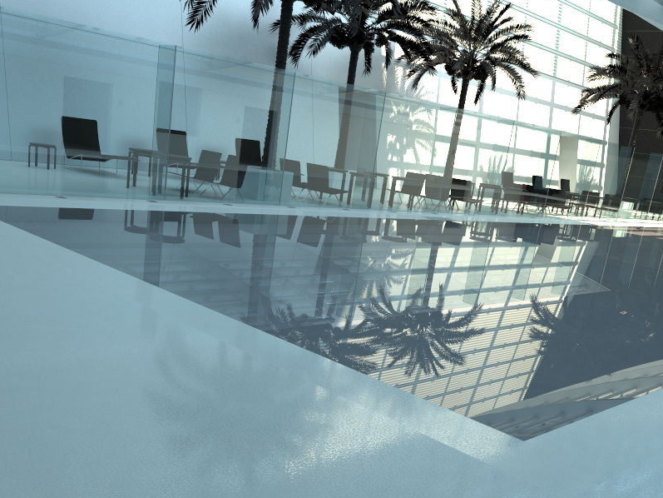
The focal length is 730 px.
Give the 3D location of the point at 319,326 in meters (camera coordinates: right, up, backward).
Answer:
(-0.10, -0.65, -6.11)

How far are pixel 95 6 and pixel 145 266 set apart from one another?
1363 cm

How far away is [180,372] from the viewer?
4.32 meters

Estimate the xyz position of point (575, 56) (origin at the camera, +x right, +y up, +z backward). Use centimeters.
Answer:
(1203, 936, -3803)

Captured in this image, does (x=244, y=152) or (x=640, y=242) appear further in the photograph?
(x=640, y=242)

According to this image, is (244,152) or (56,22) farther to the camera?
(244,152)

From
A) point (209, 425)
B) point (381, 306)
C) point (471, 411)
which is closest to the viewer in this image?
point (209, 425)

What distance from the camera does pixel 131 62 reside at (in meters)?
12.5

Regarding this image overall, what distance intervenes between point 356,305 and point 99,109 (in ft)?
23.4

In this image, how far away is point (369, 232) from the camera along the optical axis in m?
13.3

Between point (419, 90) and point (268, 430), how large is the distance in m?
26.3

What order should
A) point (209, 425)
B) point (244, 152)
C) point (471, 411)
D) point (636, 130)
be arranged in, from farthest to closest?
point (636, 130) > point (244, 152) > point (471, 411) > point (209, 425)

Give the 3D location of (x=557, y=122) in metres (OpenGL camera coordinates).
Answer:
(10.95, 6.02, -36.78)

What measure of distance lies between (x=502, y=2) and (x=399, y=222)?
20.5 m

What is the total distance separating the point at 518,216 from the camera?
22.7 metres

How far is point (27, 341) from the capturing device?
4.48 m

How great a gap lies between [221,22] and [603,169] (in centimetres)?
1376

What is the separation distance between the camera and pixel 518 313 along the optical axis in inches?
309

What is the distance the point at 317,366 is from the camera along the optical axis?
4.93 m

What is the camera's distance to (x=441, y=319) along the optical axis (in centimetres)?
703

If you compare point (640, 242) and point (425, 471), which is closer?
point (425, 471)

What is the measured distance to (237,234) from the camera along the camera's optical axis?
1079 cm

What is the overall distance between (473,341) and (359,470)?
10.5 ft
